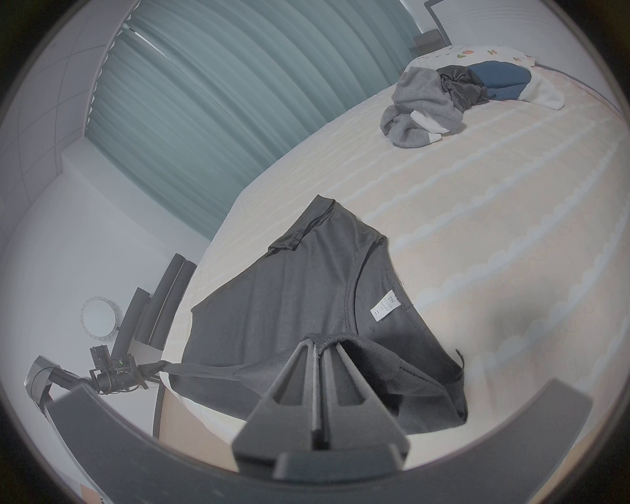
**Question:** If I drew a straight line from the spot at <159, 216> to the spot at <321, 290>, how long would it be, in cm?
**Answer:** Just about 270.1 centimeters.

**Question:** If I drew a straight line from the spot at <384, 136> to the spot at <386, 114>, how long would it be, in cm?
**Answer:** Just about 5.7 centimeters.

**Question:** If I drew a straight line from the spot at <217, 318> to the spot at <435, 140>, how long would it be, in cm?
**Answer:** Just about 62.9 centimeters.

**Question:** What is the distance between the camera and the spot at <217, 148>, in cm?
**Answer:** Roughly 136.6 centimeters from the viewpoint.

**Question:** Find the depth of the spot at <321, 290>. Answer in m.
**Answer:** It's 0.234 meters away.

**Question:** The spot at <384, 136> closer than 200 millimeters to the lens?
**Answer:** No

